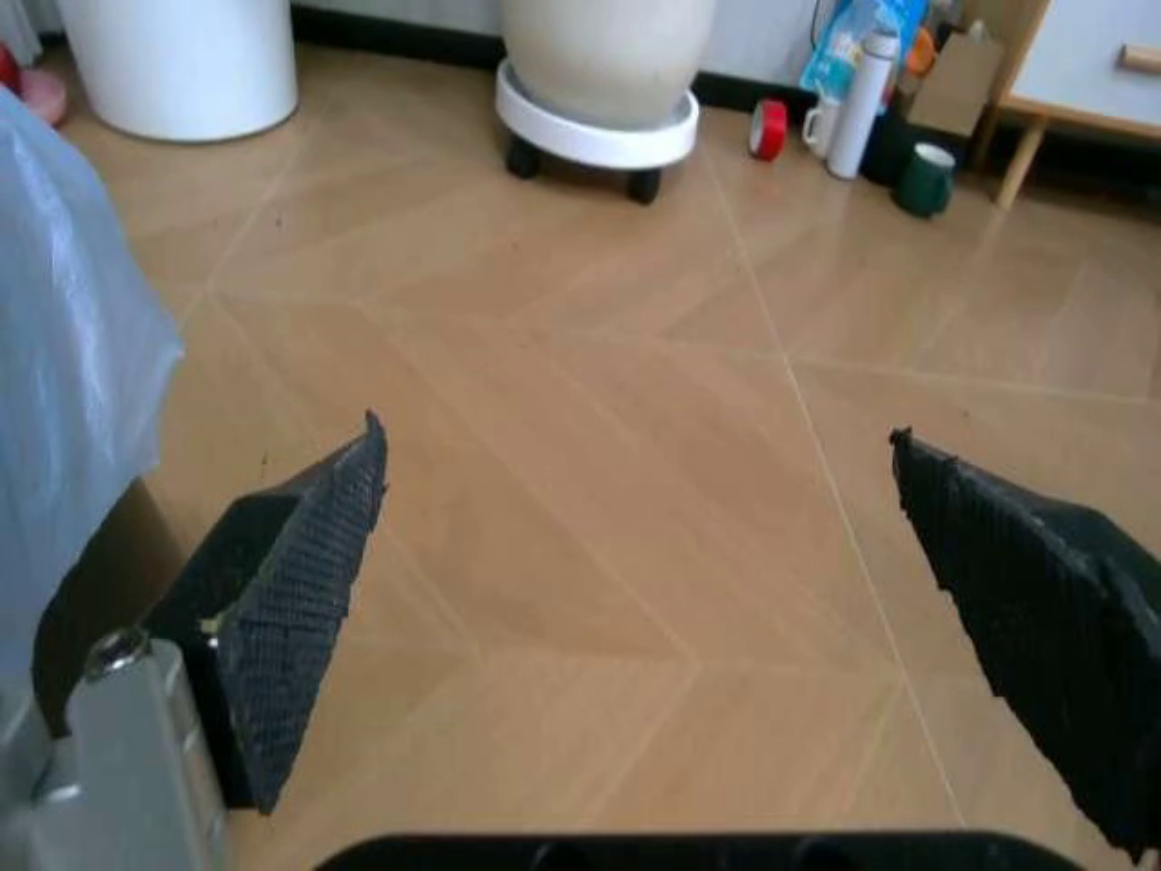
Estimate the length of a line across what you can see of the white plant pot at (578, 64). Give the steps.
Real size: about 31.1 cm
Endpoints: (514, 64), (697, 64)
Size in the image = 697 - 514 = 183 px
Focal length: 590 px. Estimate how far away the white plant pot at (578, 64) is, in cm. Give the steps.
Distance = focal length * real size / size in the image = 590 * 31.1 / 183 = 100.3 cm
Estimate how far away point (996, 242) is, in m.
1.208
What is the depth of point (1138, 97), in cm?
118.4
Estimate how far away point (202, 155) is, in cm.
97.0
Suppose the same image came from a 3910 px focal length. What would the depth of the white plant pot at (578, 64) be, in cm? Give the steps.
Distance = focal length * real size / size in the image = 3910 * 31.1 / 183 = 664.5 cm
